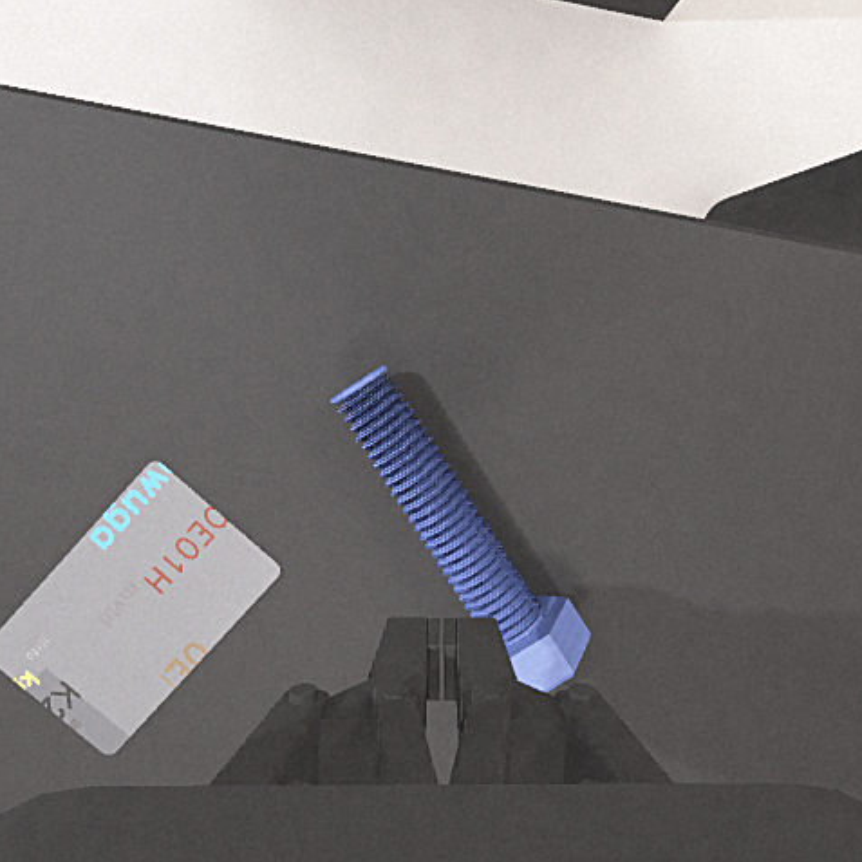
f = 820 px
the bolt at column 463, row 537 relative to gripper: 0.6 cm to the right, 0.5 cm up, 6.3 cm forward
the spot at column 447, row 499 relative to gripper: 0.2 cm to the right, 1.6 cm up, 6.4 cm forward
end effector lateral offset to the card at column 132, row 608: 9.9 cm to the left
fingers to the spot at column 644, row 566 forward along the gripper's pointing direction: 8.7 cm
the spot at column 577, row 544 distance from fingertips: 9.7 cm
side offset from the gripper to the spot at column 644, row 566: 6.6 cm to the right
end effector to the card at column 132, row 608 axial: 8.7 cm
